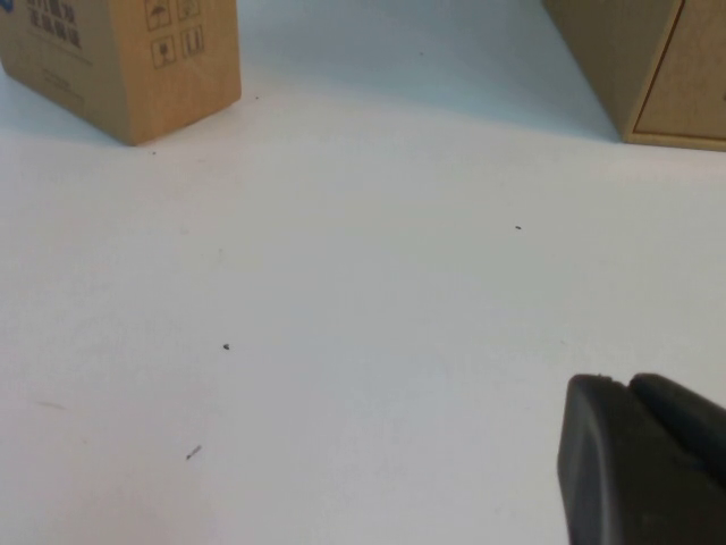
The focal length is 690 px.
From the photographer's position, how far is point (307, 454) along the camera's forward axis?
0.825 feet

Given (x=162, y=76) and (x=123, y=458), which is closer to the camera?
(x=123, y=458)

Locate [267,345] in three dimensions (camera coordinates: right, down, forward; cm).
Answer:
(-3.8, 2.7, 29.1)

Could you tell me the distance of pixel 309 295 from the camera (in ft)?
1.037

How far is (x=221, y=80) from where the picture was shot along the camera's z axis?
1.396 ft

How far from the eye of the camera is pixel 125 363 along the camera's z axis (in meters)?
0.280

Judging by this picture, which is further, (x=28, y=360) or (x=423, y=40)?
(x=423, y=40)

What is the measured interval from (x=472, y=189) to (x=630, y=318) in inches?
4.63

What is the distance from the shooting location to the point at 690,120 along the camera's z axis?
16.73 inches

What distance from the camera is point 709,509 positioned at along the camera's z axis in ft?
0.254

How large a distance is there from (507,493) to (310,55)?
14.88 inches

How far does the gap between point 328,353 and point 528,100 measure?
27.6 centimetres

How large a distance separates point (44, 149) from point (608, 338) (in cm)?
32.3

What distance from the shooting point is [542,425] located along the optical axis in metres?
0.267

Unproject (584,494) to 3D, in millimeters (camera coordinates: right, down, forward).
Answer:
(34, 32, 103)

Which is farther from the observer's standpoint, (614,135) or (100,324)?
(614,135)

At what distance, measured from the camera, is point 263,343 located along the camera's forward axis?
292 millimetres
